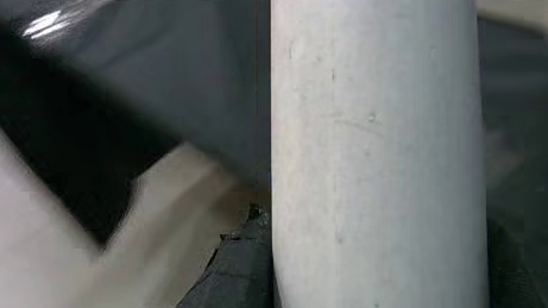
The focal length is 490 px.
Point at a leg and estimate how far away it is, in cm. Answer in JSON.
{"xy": [369, 186], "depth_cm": 7.3}
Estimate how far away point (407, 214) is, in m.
0.072
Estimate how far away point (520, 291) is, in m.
0.073
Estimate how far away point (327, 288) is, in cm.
7.2
